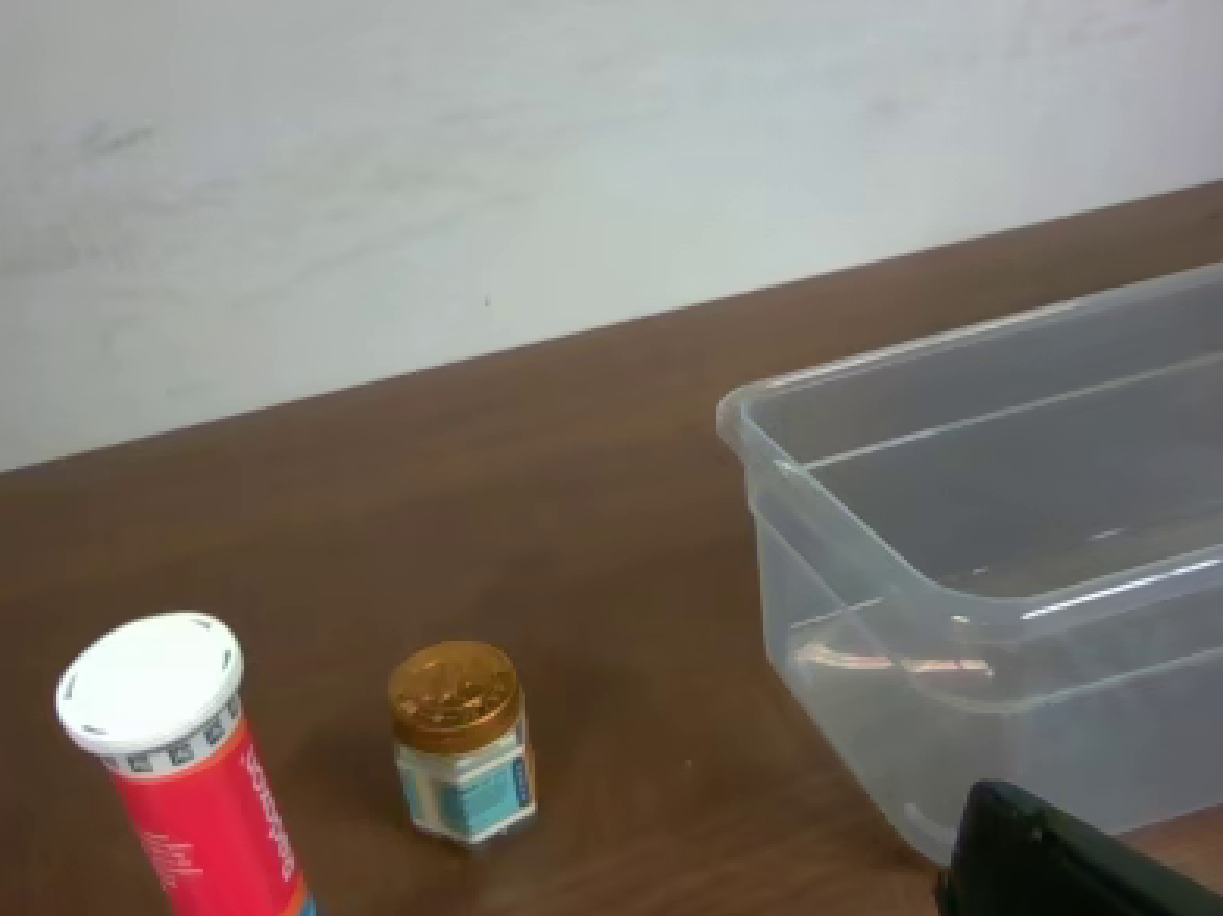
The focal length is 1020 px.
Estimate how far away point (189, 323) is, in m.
0.59
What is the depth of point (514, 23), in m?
0.56
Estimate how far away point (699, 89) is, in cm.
59.5
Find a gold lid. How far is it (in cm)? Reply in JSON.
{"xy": [455, 686], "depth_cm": 29.4}
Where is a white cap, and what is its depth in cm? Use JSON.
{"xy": [157, 673], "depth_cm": 17.8}
